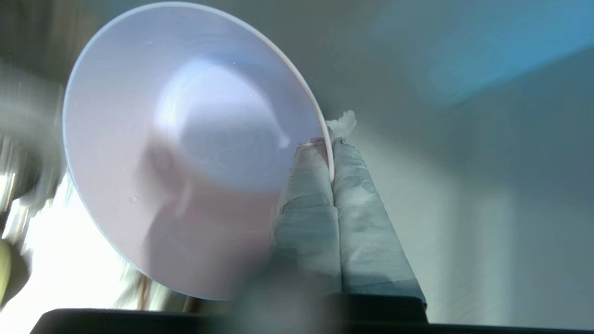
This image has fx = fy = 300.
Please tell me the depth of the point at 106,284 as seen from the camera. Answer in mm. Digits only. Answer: 328
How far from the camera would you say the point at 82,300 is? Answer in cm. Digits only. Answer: 31.7
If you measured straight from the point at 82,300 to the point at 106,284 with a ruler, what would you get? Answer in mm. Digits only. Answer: 26
